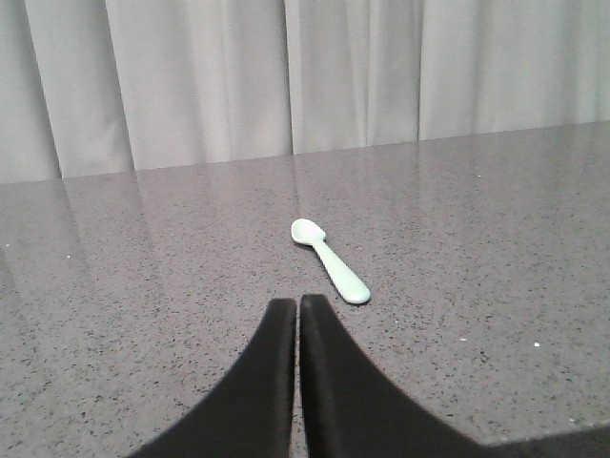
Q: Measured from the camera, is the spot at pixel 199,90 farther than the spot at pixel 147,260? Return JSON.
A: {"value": true}
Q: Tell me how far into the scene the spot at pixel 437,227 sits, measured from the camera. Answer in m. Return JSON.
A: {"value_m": 0.486}
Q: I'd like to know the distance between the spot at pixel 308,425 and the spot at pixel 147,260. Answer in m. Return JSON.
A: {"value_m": 0.401}
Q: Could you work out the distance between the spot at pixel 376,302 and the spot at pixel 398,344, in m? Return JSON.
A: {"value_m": 0.053}
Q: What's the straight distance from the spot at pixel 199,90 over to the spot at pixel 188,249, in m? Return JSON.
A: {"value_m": 0.401}
